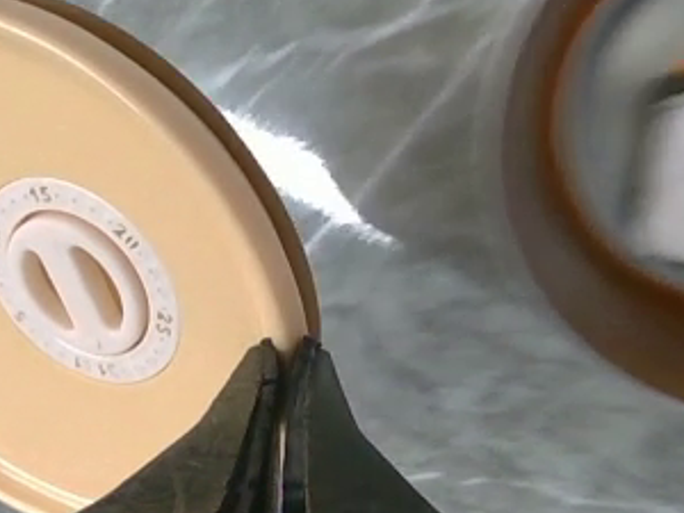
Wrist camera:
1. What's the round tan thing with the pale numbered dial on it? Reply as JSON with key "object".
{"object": "container lid"}
2. In the actual world, the surface at column 438, row 121 is how far from the surface at column 106, row 135? Tell me briefly.
Just about 14.5 cm.
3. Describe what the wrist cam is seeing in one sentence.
Dark gripper fingers are at the edge of a round tan lid with a numbered dial, on a shiny grey marbled surface, with part of a brown-rimmed round container at the right.
4. Where along the depth axis is the surface at column 381, row 336, counting from the camera? Tell me briefly.
29.3 cm from the camera.
5. Measure how far the surface at column 292, row 3 and the point at column 548, row 204 are from each other. Tell me briefly.
My estimate is 9.8 cm.
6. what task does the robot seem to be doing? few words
Gripping or moving a round lid
